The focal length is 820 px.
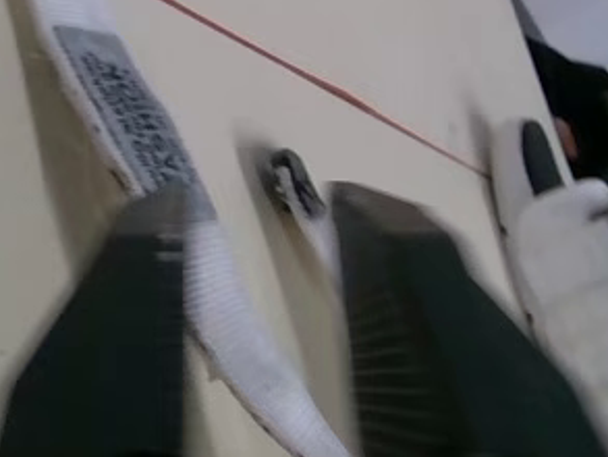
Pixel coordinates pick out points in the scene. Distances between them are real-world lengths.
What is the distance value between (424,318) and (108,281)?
0.028 m

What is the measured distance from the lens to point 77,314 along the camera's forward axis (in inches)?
2.78

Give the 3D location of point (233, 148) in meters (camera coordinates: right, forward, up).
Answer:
(-0.017, 0.191, 0.019)

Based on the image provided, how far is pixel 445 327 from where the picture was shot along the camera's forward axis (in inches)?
2.90

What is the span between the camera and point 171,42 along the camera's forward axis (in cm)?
17.8

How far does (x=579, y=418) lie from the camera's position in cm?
7.0

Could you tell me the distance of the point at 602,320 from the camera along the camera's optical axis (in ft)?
1.294

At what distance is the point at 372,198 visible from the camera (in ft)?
0.324

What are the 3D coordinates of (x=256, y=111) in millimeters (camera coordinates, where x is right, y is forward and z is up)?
(-13, 208, 30)

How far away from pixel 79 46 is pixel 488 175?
337 millimetres

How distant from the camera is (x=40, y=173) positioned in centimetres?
12.6

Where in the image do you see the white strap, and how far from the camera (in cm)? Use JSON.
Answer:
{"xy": [140, 117], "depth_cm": 13.7}

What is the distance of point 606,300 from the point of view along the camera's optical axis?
39.7 centimetres

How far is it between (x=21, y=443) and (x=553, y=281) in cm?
36.3
